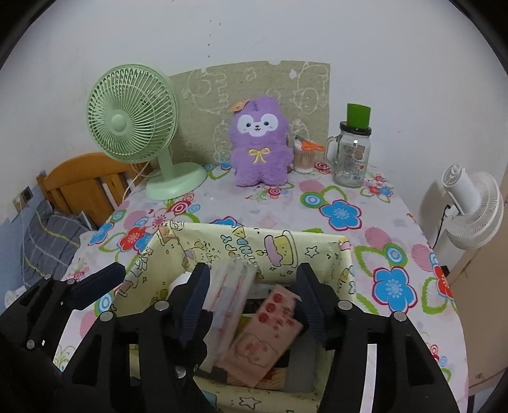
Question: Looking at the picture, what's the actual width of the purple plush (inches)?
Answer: approximately 5 inches

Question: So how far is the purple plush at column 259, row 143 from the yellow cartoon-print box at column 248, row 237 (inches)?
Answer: approximately 11 inches

